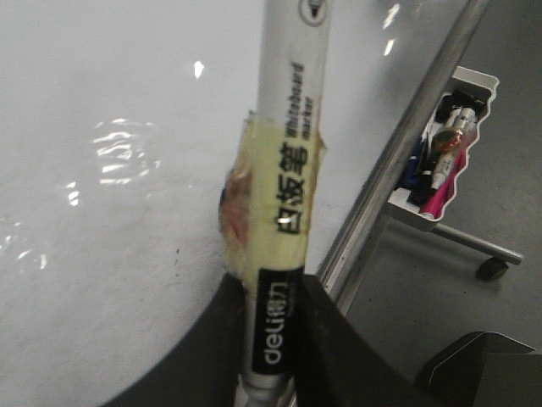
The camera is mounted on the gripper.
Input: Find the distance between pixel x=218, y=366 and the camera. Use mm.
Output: about 71 mm
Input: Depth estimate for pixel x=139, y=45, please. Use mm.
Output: about 183 mm
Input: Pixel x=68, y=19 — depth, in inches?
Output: about 6.6 in
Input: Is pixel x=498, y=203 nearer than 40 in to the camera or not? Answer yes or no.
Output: no
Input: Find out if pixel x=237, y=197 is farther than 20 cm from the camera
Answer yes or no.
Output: no
